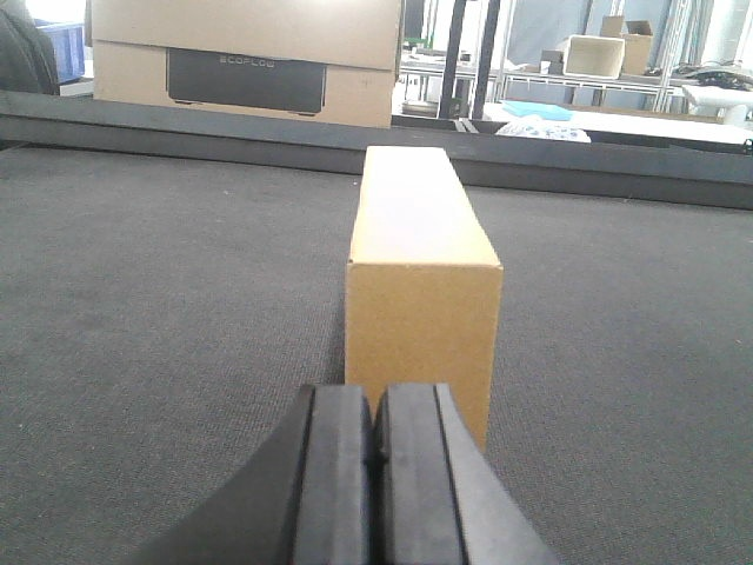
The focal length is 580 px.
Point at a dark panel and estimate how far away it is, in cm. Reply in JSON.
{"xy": [245, 65], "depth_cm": 93.4}
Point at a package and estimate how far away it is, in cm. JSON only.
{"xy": [422, 271], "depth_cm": 20.9}
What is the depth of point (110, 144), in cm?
94.8
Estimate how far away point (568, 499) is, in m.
0.313
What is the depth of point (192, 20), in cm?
91.0
